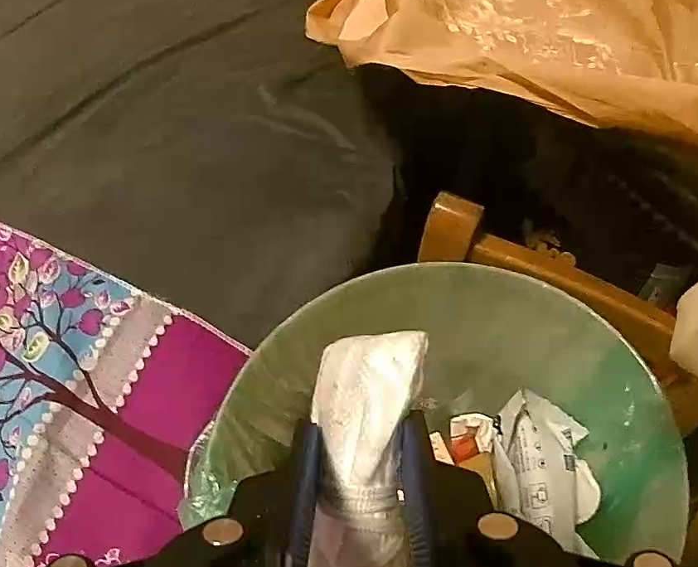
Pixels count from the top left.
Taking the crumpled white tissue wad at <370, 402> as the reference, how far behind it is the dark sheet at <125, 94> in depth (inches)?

about 15.1 inches

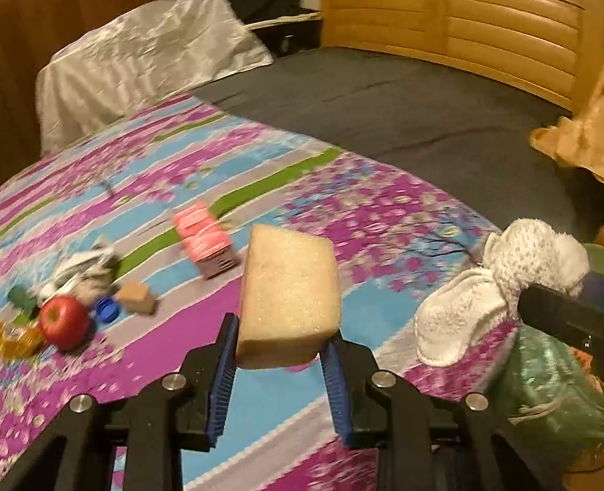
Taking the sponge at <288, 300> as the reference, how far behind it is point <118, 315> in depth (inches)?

about 10.6 inches

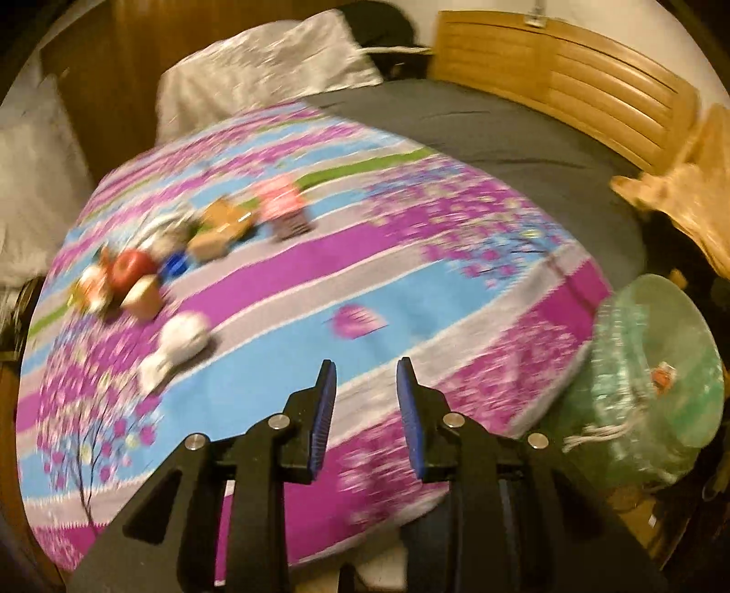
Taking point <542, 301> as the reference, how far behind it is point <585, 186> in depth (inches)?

about 7.7 inches

